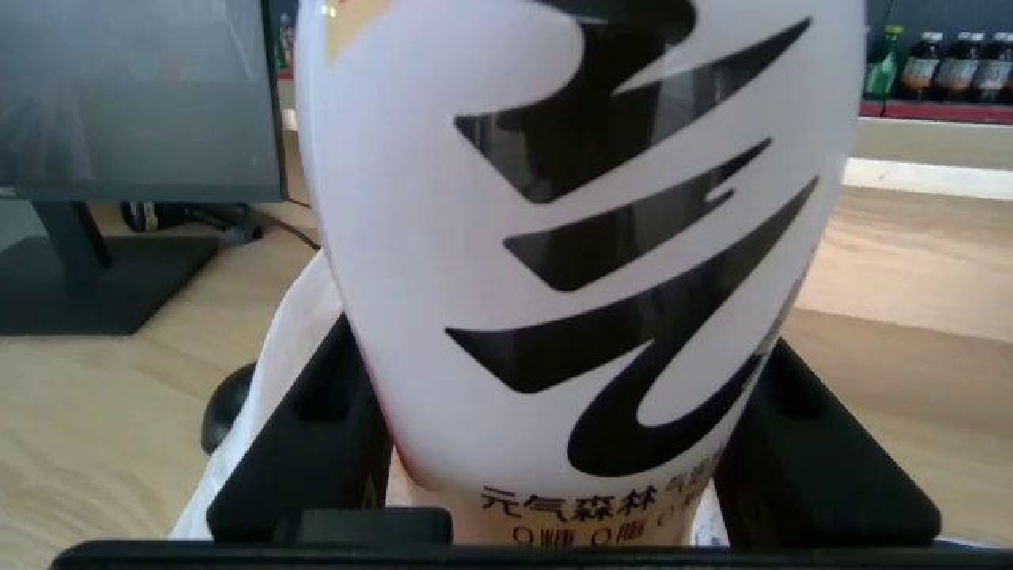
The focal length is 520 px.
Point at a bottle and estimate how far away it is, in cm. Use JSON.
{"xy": [567, 250], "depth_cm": 5.4}
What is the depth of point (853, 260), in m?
0.43
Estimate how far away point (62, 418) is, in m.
0.37
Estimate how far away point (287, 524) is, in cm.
6.1
